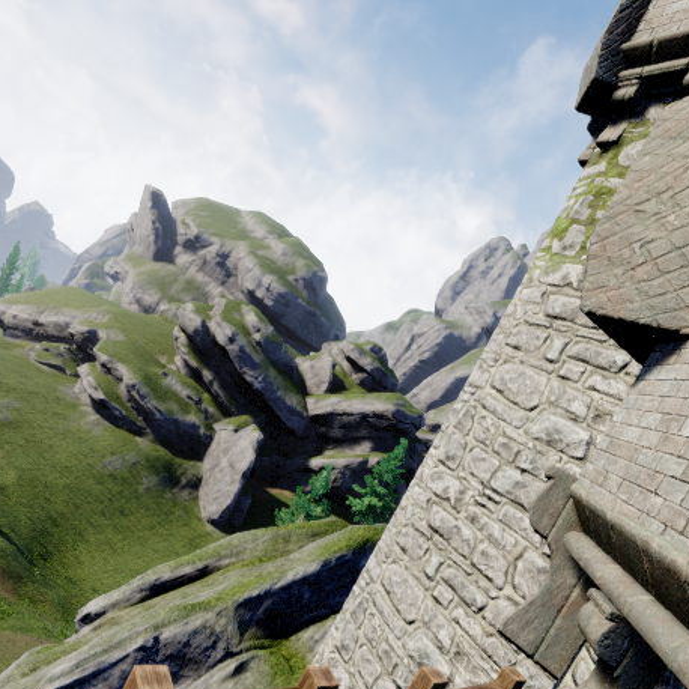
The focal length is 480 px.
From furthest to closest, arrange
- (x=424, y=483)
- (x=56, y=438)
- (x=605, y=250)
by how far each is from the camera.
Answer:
(x=56, y=438)
(x=424, y=483)
(x=605, y=250)

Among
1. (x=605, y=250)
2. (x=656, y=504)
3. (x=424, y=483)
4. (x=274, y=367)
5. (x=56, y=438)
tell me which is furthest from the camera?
(x=274, y=367)

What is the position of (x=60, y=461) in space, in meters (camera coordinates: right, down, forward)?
(-22.44, 9.29, 35.79)

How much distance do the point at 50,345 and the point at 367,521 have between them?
39730 mm

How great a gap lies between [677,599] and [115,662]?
33.1ft

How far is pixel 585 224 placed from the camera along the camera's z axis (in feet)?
24.8

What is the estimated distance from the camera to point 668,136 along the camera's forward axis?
410 centimetres

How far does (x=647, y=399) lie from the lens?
3.52m

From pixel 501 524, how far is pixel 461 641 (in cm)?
167

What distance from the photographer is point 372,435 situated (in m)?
48.0

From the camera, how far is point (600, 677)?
2883 mm

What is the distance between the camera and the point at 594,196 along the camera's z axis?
7641 millimetres

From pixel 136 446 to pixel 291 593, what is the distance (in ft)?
120

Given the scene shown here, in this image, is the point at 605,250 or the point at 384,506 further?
the point at 384,506

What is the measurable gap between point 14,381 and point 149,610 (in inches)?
1598

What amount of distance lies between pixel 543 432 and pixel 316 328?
7026 centimetres

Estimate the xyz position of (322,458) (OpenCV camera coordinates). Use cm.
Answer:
(-235, 1173, 4798)

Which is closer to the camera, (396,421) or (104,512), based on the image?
(104,512)

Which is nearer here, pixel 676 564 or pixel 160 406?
pixel 676 564

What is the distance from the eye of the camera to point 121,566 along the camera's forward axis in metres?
30.2

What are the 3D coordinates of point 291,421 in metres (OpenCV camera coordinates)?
(-5.65, 8.19, 48.81)

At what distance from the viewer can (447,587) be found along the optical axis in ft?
22.1

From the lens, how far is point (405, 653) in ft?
22.3
